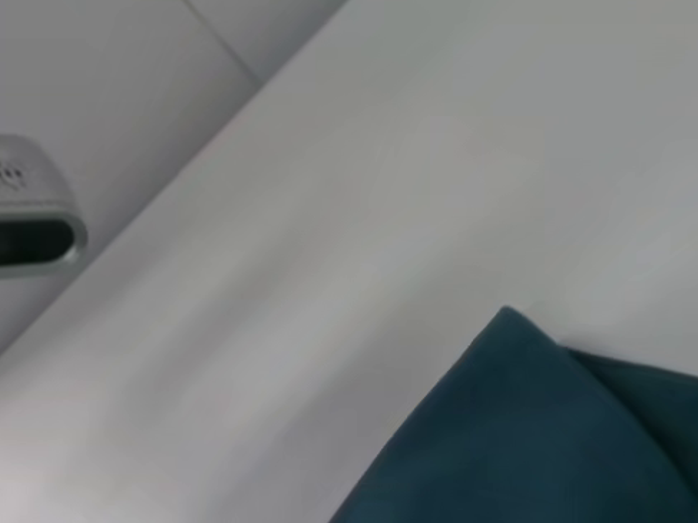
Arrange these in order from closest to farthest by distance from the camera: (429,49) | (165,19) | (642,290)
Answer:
1. (642,290)
2. (429,49)
3. (165,19)

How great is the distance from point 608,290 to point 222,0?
1.750ft

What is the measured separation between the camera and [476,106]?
48.8 centimetres

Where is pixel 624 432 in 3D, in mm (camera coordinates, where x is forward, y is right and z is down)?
(273, 87, 54)

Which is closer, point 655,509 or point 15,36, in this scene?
point 655,509

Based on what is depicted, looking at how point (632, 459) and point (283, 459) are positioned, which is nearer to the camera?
point (632, 459)

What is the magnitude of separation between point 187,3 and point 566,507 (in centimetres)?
60.5

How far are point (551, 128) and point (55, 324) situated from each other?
0.413 m

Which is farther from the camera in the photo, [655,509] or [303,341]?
[303,341]

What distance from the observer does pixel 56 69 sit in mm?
729

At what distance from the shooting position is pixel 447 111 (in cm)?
50.4

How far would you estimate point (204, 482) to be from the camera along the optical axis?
0.411 meters

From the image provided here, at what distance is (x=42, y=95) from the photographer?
0.728 m

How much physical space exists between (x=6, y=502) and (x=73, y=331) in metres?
0.143

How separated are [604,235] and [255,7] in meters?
0.506

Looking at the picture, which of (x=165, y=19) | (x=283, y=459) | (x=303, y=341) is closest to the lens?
(x=283, y=459)

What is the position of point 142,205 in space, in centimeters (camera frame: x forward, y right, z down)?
(78.7, -18.5, -5.0)

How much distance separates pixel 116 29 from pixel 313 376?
1.462 ft

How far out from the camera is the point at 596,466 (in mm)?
271

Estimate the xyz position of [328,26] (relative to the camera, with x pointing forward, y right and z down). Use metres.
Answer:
(0.725, -0.016, -0.194)

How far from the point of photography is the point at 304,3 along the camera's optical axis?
786 mm

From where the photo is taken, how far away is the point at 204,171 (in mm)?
683

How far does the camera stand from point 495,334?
0.333 m
